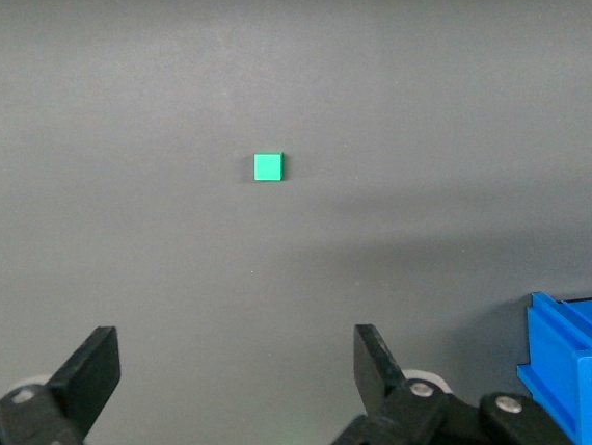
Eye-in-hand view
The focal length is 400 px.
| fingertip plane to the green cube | 39 centimeters. |
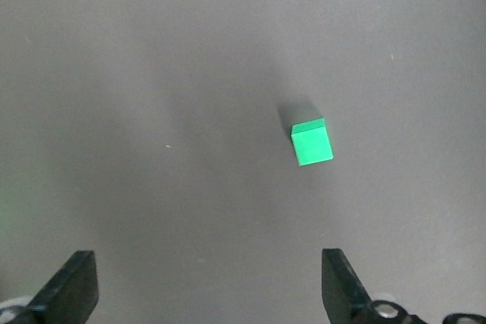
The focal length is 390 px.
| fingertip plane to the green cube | 23 centimeters. |
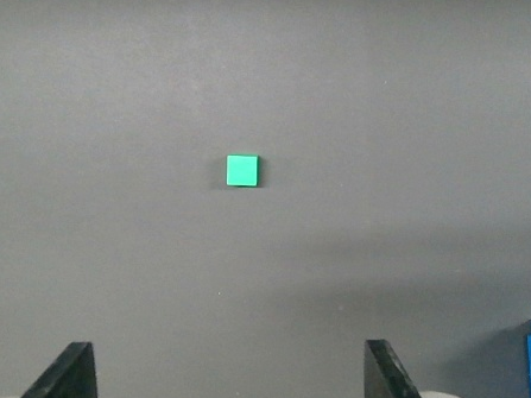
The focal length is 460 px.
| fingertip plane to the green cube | 40 centimeters. |
